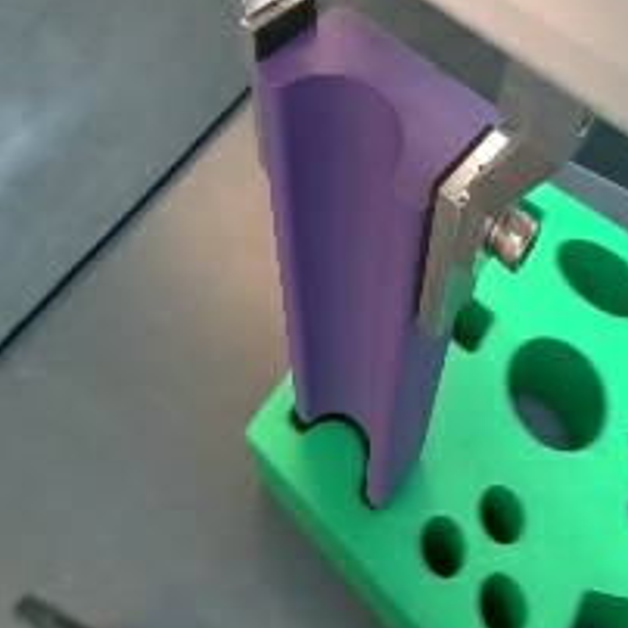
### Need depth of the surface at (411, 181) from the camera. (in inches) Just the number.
5

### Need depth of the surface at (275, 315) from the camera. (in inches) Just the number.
14

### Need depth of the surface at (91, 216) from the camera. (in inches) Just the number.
15

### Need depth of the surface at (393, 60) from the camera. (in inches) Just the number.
5

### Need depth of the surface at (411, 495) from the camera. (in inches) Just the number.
9

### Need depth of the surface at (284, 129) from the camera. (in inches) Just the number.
6

